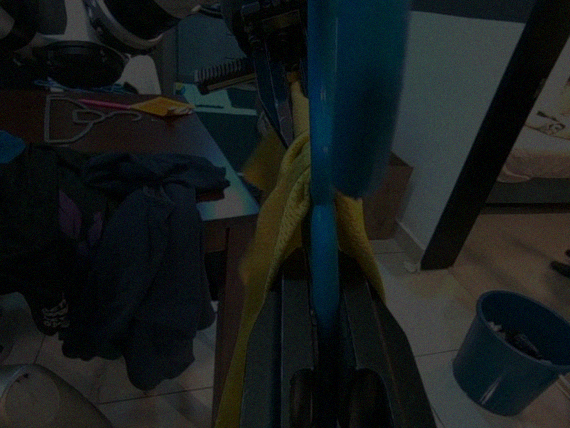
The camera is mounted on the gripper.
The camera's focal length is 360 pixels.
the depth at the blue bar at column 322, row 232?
8 centimetres
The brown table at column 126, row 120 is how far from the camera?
85 centimetres
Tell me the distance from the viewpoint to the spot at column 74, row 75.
33 centimetres
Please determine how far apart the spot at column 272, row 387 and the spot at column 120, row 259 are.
48 centimetres
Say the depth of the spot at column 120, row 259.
49 centimetres
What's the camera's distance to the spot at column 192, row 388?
102 centimetres
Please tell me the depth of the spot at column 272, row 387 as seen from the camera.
6 centimetres
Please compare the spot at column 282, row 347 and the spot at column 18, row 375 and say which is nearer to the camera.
the spot at column 282, row 347
